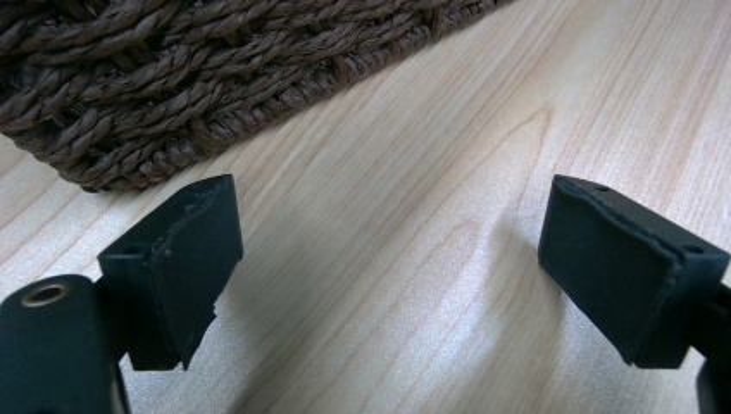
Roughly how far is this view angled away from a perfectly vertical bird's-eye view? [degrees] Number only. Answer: 24
